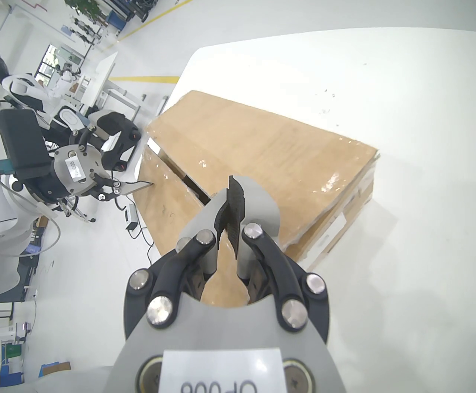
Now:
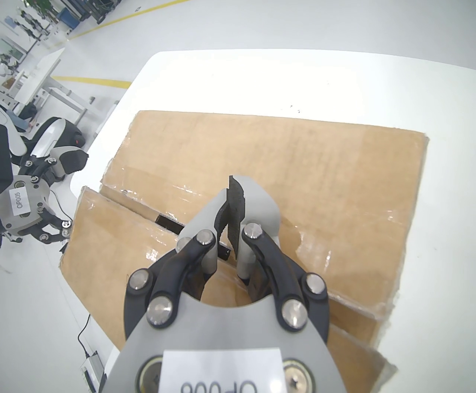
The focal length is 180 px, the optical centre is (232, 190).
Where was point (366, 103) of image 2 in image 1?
[404, 83]
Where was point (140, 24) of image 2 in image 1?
[180, 16]
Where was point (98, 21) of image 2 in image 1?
[142, 19]
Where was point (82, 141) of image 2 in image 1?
[139, 135]
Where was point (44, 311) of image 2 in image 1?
[114, 277]
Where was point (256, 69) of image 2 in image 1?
[291, 55]
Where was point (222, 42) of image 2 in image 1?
[260, 24]
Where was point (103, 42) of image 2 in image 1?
[149, 40]
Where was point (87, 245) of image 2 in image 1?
[155, 217]
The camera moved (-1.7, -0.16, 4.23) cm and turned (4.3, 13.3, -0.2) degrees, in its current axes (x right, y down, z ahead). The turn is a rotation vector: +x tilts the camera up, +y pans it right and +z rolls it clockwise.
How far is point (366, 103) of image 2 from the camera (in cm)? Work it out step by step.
Match in image 1: (404, 83)
Lens distortion: too large to triangulate
Depth ≈ 28.6 cm
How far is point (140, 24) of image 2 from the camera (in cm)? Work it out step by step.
Match in image 1: (180, 16)
Lens distortion: too large to triangulate
Depth ≈ 241.1 cm
